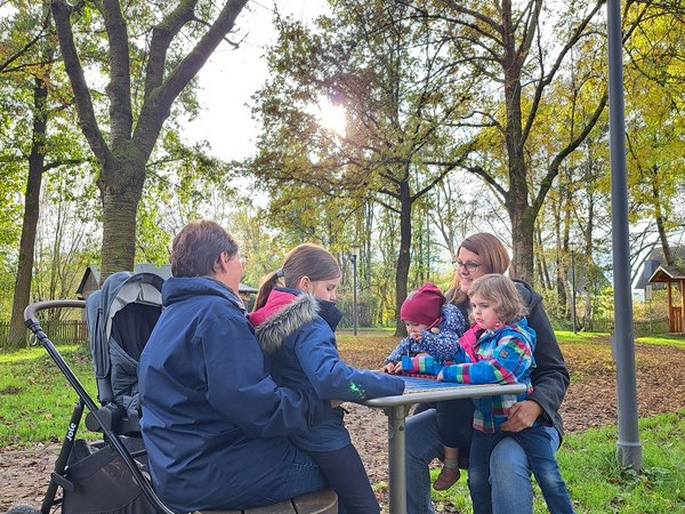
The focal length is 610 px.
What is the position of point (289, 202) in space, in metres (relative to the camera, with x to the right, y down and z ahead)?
(-1.68, -1.72, 19.34)

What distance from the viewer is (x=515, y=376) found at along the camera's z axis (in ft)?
9.03

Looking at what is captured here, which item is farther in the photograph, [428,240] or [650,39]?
[428,240]

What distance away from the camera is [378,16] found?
12602 mm

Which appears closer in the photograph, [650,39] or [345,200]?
[650,39]

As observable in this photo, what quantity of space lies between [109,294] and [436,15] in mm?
11601

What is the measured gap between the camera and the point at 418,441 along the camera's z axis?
10.9ft

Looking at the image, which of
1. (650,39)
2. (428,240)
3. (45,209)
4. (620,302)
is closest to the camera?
(620,302)

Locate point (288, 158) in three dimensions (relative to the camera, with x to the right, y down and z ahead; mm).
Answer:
(-1594, -2903, 17953)

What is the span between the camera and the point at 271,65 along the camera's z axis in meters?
17.2

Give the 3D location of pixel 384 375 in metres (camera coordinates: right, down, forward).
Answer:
(0.16, 0.45, 2.33)

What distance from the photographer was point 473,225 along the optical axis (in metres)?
38.5

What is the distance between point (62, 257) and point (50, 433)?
111 feet

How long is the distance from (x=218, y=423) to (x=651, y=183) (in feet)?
72.7

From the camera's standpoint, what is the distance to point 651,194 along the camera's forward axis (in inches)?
861

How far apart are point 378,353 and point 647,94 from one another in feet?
30.6

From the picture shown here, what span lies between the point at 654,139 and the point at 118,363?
2028 cm

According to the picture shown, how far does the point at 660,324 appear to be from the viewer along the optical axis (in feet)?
101

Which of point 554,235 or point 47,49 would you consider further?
point 554,235

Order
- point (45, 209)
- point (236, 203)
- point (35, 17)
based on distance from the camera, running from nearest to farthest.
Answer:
point (35, 17) < point (236, 203) < point (45, 209)

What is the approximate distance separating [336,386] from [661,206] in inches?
965

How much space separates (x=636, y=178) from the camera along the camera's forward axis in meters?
19.8

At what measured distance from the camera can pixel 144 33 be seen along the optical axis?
603 inches
